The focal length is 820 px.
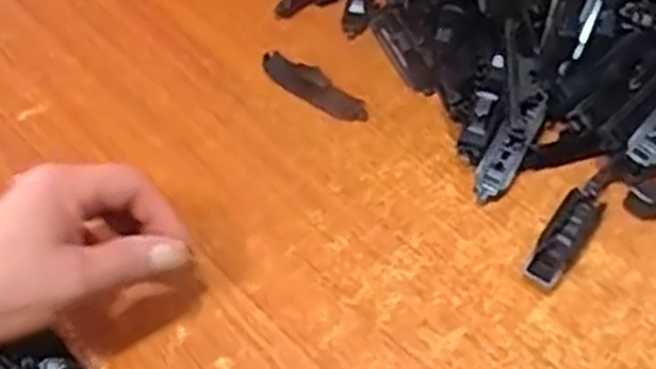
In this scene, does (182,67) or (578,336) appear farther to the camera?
(182,67)

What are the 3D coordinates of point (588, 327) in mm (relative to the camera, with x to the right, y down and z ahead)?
(138, 76, 450)

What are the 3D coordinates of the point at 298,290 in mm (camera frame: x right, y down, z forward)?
(-17, 59, 470)

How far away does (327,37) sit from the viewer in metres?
0.578

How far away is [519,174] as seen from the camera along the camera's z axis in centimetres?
49.9

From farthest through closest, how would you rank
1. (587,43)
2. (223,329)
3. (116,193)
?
(587,43) > (223,329) > (116,193)

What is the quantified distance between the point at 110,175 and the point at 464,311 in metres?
0.204

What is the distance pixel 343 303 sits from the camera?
465 millimetres

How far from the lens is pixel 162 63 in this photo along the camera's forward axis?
567 millimetres

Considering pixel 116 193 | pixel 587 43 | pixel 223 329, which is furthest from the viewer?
pixel 587 43

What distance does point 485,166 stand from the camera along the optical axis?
496mm

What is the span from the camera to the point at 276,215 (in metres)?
0.497

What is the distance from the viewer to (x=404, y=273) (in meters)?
0.474

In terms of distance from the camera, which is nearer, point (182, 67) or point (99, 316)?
point (99, 316)

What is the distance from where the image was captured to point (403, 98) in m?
0.539

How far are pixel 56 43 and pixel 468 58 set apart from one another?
29.2 cm

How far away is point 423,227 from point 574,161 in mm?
103

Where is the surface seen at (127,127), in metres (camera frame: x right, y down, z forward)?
(-0.134, -0.038, 0.545)

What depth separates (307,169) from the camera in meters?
0.513

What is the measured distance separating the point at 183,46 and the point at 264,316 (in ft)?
0.703

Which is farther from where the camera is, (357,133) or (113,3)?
(113,3)

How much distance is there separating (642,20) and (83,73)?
0.372 m

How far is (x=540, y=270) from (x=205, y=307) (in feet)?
0.616
